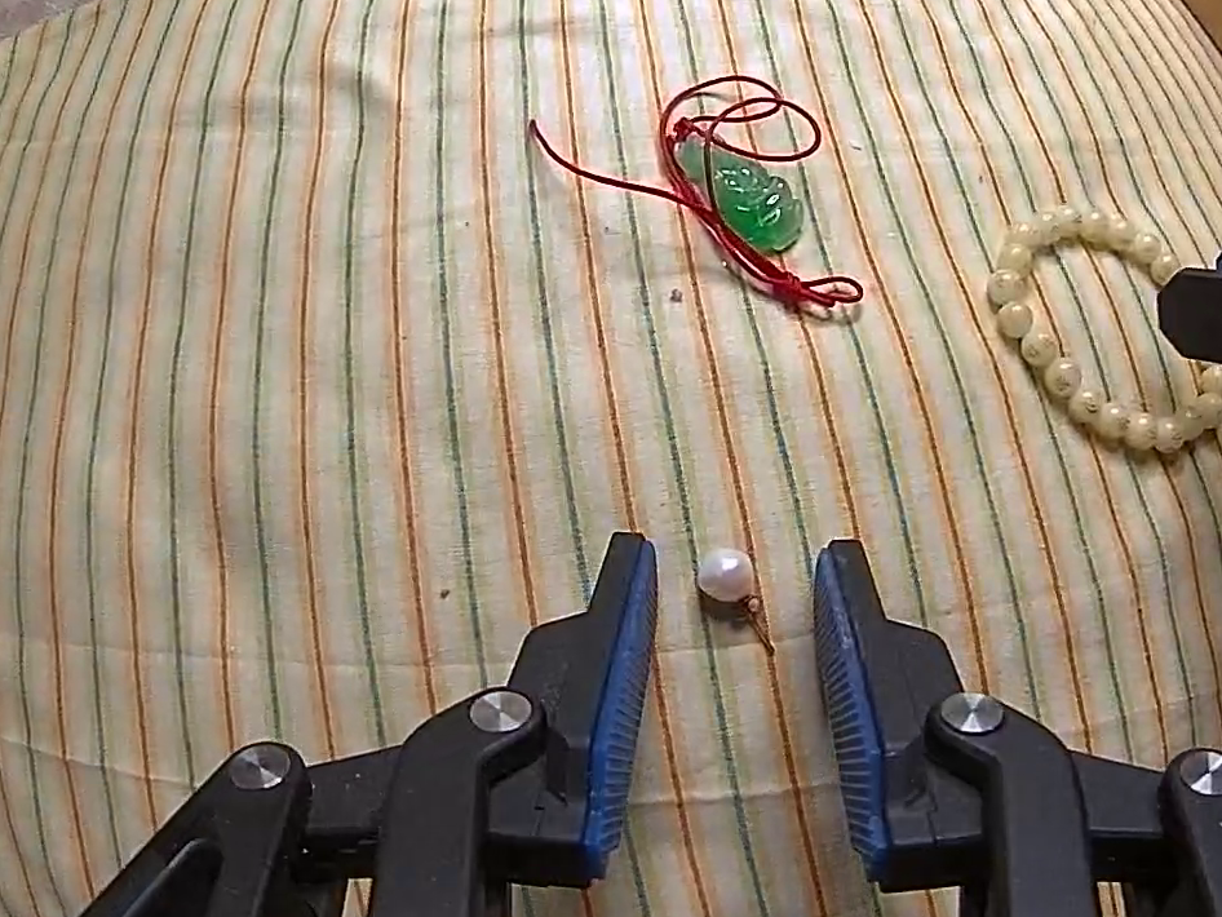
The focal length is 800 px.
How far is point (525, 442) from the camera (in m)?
0.13
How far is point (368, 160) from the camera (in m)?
0.15
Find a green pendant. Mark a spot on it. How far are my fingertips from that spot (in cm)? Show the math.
Where the fingertips would meet: pixel (725, 566), depth ≈ 13.1 cm
Green pendant: pixel (758, 199), depth ≈ 15.7 cm
Forward = object depth - fingertip depth = 15.7 - 13.1 = 2.6 cm
Right of the fingertips ≈ 0.7 cm
Down from the fingertips ≈ -6.6 cm
Distance = sqrt(forward^2 + right^2 + down^2) = sqrt(2.6^2 + 0.7^2 + (-6.6)^2) = 7.1 cm
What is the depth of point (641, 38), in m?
0.17
